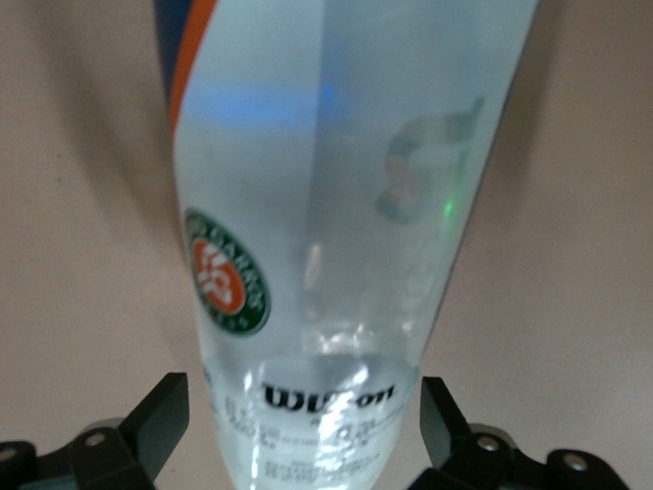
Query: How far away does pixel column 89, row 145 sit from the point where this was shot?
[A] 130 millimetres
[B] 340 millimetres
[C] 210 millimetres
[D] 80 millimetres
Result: A
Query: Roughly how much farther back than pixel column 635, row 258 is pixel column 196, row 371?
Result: 27 millimetres
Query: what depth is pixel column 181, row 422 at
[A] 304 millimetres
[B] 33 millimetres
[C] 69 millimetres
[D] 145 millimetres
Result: D
